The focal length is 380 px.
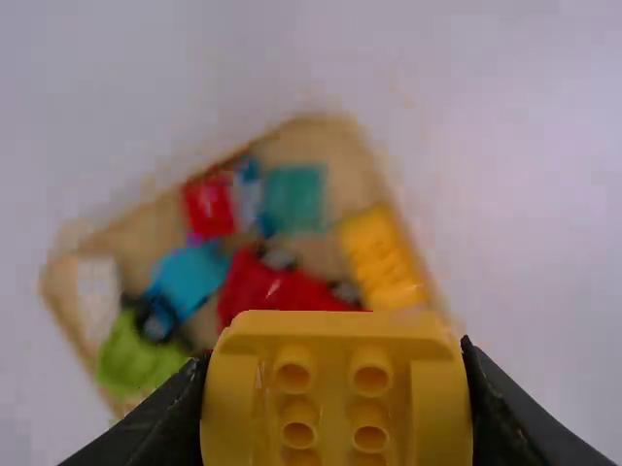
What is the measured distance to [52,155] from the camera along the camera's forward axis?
273mm

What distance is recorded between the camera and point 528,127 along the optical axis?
204mm

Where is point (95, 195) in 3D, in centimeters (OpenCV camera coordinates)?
(-16.2, -3.0, 27.3)

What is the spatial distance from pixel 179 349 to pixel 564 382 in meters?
0.253

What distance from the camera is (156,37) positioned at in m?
0.236

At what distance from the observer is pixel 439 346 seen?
7.7 cm

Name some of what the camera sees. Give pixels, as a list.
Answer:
- yellow block (335, 392)

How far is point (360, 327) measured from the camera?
0.266 feet

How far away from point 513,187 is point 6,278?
1.270ft

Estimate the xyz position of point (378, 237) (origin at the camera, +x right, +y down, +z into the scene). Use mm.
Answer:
(33, 0, 212)

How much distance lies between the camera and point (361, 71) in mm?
215

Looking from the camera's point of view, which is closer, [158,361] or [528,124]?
[528,124]

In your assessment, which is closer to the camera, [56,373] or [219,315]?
[219,315]

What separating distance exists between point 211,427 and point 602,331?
23.8cm

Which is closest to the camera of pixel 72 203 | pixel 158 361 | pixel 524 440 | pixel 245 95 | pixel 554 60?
pixel 524 440

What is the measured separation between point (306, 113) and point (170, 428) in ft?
0.638

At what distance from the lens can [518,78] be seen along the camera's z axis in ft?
0.655

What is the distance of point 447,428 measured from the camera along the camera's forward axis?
0.243ft
